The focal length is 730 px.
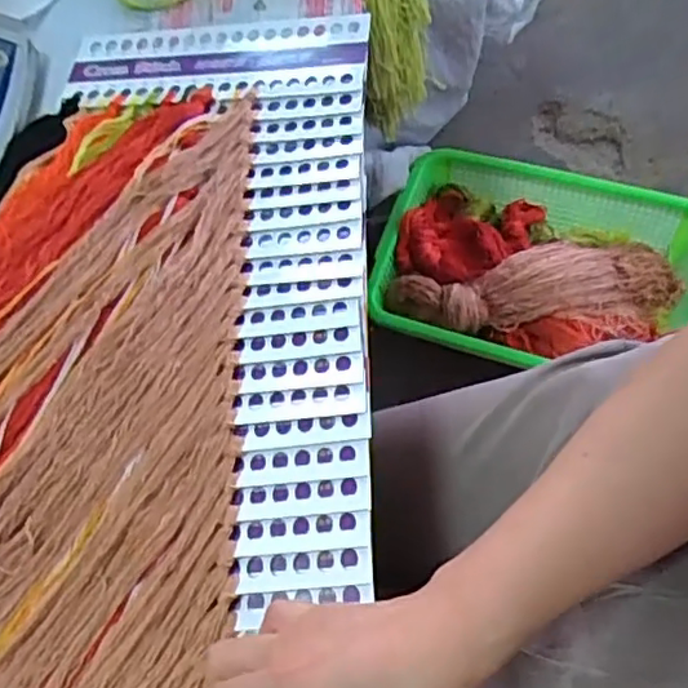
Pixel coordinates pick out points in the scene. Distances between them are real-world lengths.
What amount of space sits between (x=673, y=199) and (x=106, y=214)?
845 mm

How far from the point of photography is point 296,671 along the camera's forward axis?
0.326 meters

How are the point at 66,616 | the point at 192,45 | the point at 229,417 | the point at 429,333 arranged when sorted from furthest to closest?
the point at 429,333 → the point at 192,45 → the point at 229,417 → the point at 66,616

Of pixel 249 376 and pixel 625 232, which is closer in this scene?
pixel 249 376

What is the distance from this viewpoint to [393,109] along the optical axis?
0.793m

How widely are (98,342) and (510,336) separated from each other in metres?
0.671

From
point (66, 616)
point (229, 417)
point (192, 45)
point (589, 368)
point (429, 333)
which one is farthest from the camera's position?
point (429, 333)

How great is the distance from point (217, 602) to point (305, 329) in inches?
6.68

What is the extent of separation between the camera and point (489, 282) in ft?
3.379

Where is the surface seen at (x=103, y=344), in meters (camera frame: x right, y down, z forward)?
(-0.147, 0.000, 0.452)

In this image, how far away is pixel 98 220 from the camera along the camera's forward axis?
0.491 m

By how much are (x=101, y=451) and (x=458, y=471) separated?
246 mm

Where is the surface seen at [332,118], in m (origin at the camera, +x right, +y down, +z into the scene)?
(-0.008, -0.163, 0.535)

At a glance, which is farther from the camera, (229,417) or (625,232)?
(625,232)

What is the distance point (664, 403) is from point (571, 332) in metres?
0.681

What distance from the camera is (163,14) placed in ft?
2.016

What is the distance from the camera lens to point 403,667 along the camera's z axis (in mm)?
319

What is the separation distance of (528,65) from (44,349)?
110.9 centimetres

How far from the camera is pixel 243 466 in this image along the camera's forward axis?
0.431 metres

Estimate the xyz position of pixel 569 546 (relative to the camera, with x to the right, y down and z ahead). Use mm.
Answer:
(102, 92, 326)

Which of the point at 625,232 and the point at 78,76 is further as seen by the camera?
the point at 625,232

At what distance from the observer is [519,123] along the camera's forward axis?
4.387 feet

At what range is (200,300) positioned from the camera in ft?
1.547
